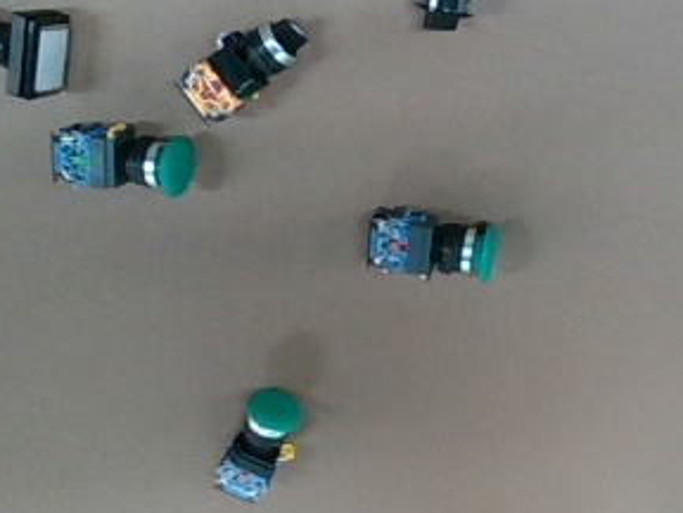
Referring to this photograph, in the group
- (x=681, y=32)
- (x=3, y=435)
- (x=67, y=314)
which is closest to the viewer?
(x=681, y=32)

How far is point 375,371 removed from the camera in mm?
640

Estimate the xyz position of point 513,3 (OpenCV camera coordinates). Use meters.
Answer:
(0.101, -0.149, 0.531)

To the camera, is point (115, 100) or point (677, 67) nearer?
point (677, 67)

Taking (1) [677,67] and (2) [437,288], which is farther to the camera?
(2) [437,288]

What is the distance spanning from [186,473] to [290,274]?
0.183m

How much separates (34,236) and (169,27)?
6.88 inches

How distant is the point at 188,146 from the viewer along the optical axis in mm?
593

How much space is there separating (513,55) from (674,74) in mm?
98

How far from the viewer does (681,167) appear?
0.544 m

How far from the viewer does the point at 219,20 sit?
572mm

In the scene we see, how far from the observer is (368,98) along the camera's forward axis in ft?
1.871

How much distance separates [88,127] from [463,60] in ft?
0.773

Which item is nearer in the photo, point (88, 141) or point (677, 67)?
point (677, 67)

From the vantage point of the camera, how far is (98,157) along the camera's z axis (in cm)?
58.9

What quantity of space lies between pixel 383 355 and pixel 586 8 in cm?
26.6

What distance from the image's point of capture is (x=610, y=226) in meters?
0.568

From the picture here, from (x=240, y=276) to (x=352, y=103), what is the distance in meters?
0.143

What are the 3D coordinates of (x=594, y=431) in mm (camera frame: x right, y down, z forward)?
(176, 122, 623)

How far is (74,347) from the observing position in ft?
2.233

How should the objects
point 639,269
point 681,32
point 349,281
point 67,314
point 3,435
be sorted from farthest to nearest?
point 3,435
point 67,314
point 349,281
point 639,269
point 681,32

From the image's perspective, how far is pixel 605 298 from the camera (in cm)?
58.5

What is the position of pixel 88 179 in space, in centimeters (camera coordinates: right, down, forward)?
(-15.0, -4.7, 59.5)
